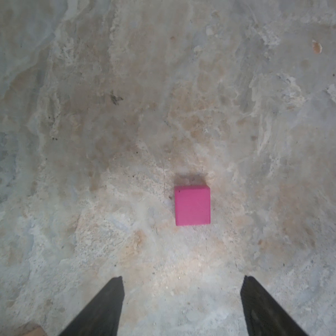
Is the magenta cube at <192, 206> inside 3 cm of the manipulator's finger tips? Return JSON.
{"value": false}
